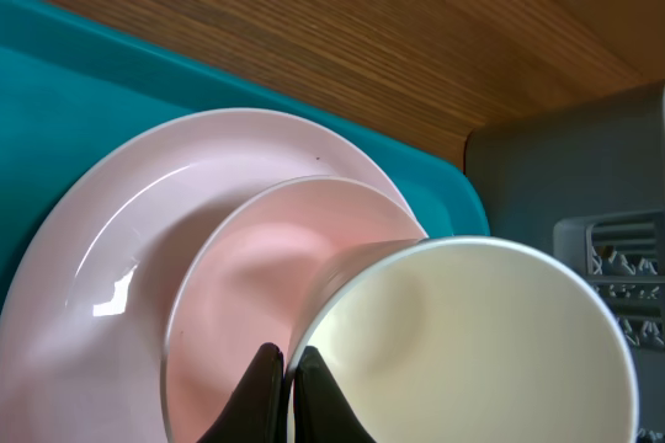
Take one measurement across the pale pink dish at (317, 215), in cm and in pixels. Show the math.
Actual size ≈ 10.8 cm
Opposite edges: (163, 372), (371, 187)
Size in pixels = √((371 - 163)² + (372 - 187)²) = 278 px
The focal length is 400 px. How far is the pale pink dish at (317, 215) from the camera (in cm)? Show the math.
Distance from the camera = focal length × actual size / size in pixels = 400 × 10.8 / 278 = 15.5 cm
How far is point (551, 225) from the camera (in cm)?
21.9
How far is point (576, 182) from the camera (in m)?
0.21
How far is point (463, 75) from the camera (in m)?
0.28
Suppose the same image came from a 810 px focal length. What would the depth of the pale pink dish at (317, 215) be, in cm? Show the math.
Distance from the camera = focal length × actual size / size in pixels = 810 × 10.8 / 278 = 31.5 cm
